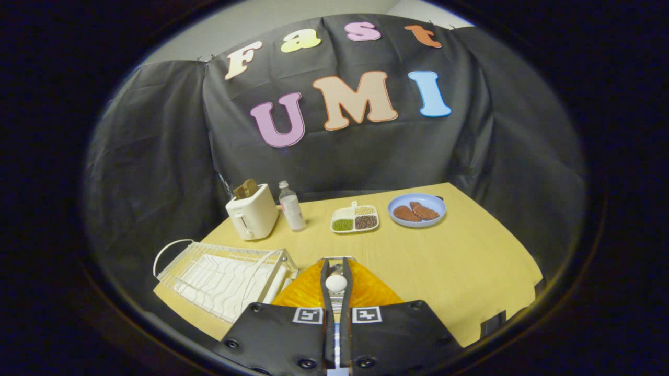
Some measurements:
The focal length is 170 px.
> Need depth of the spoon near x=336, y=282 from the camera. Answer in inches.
4
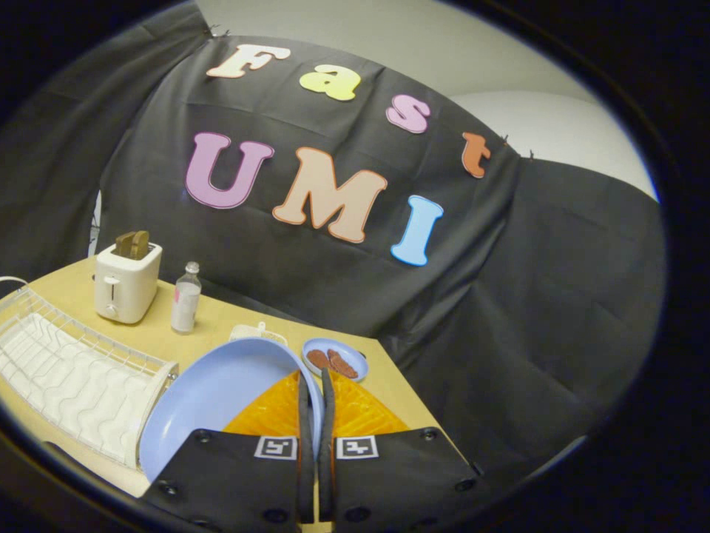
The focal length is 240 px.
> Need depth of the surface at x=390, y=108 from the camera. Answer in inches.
30
